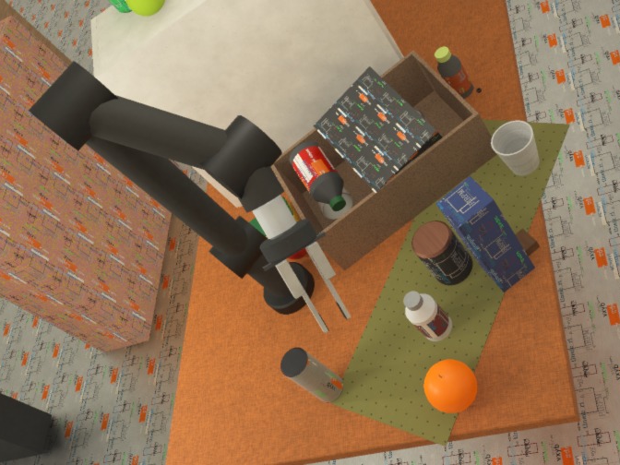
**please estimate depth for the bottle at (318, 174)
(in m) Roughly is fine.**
1.4

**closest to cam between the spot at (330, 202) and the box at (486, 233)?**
box at (486, 233)

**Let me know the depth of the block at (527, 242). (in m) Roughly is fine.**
1.2

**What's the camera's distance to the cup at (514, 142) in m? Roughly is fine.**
1.3

